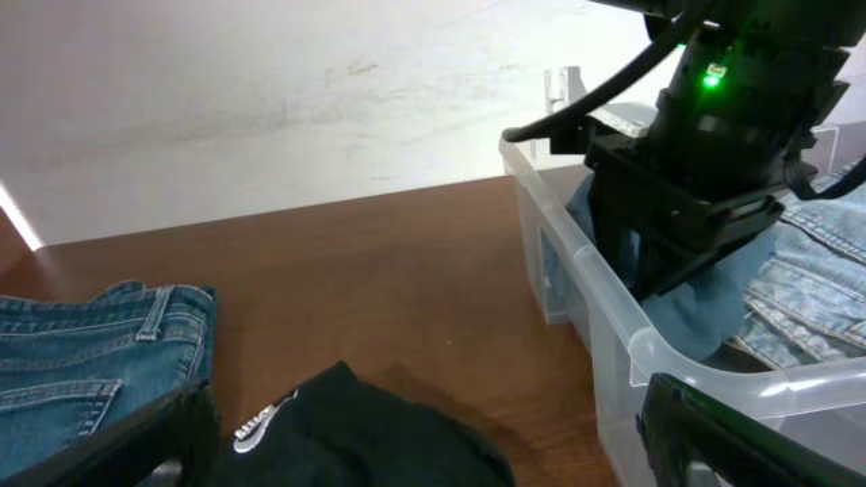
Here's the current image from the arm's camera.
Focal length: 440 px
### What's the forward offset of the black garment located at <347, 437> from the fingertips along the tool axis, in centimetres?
10 cm.

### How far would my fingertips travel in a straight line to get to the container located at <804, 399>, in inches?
About 4 in straight-line.

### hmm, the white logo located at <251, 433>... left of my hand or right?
I'm going with left.

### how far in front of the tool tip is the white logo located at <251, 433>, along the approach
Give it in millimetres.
That'd be 94 mm.

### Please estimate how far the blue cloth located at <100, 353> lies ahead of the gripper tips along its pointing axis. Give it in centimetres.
19 cm or so.

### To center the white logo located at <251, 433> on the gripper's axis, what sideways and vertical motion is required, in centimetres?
The sideways and vertical offset from the gripper's axis to the white logo located at <251, 433> is 10 cm to the left and 12 cm down.

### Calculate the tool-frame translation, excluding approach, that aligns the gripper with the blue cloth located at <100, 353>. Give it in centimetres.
To center the blue cloth located at <100, 353> on the tool axis, the gripper moves 25 cm to the left and 15 cm down.

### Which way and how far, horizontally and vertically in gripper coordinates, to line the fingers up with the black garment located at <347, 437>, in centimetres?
It's 5 cm to the left and 13 cm down in the gripper's frame.

